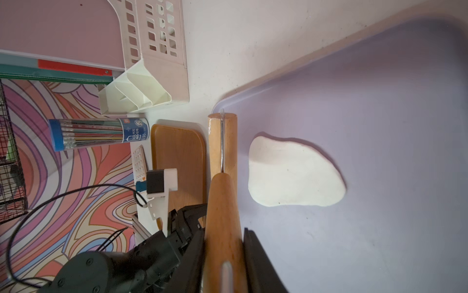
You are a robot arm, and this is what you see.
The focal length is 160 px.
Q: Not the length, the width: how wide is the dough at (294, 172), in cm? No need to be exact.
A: 8
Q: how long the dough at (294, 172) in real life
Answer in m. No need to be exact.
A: 0.12
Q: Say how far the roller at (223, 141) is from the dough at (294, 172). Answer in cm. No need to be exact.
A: 12
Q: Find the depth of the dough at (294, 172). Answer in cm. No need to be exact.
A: 22
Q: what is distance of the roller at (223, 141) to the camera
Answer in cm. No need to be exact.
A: 15
